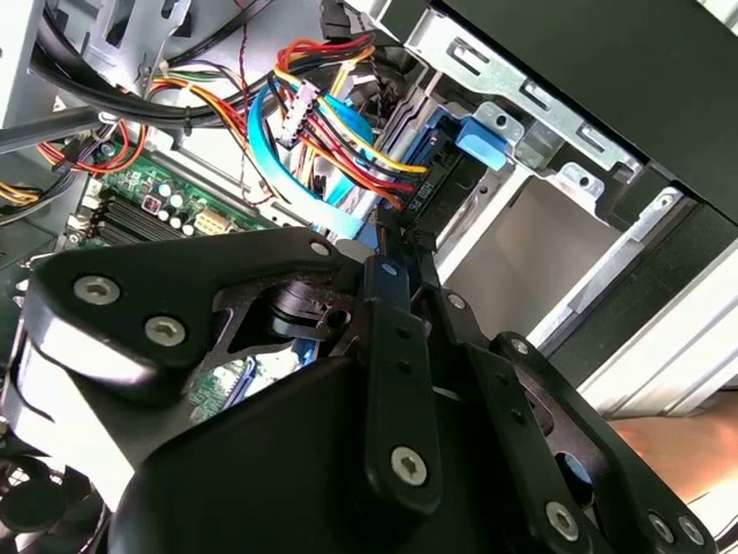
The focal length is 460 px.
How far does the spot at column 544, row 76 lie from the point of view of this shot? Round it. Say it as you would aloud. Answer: Five inches.
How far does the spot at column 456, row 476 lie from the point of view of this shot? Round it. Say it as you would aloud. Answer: Three inches.
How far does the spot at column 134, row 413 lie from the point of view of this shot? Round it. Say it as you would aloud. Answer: Three inches.
